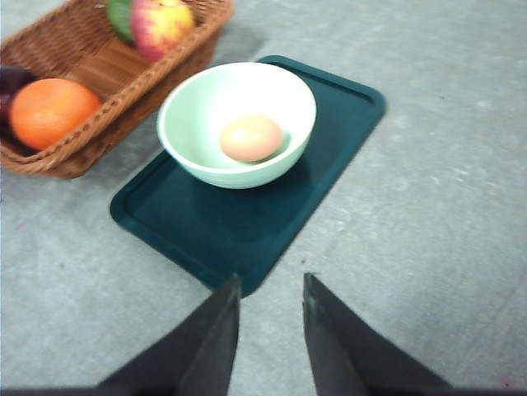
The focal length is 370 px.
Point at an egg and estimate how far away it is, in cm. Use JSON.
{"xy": [251, 136], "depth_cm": 32.4}
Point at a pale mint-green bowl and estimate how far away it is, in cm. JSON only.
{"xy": [224, 92], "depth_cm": 35.2}
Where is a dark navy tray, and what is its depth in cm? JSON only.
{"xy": [218, 233], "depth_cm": 32.3}
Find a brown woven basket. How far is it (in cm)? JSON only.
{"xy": [72, 43], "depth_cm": 45.2}
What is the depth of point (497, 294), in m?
0.280
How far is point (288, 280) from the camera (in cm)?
29.9
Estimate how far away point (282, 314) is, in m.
0.284
